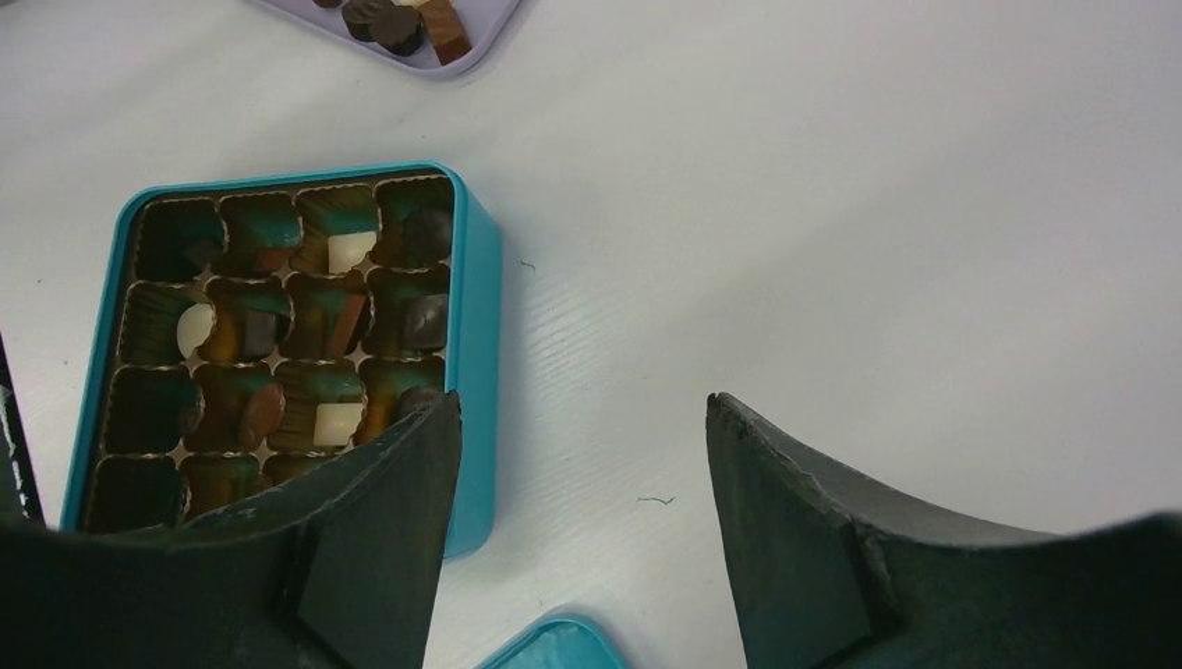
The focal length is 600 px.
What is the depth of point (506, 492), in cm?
29.6
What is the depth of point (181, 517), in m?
0.275
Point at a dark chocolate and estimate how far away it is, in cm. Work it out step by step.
Position in the image: (424, 310)
Opposite edges: (425, 297), (425, 350)
Size in pixels = 350 - 297 = 53 px
Actual size ≈ 2.5 cm
Depth = focal length · actual size / size in pixels = 600 · 2.5 / 53 = 28.3 cm
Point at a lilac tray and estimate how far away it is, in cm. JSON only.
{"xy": [424, 66], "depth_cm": 35.7}
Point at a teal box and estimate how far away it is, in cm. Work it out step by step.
Position in the image: (223, 244)
Opposite edges: (95, 335), (498, 363)
Size in pixels = √((498 - 95)² + (363 - 335)²) = 404 px
Actual size ≈ 19.6 cm
Depth = focal length · actual size / size in pixels = 600 · 19.6 / 404 = 29.1 cm
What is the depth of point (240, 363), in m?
0.299
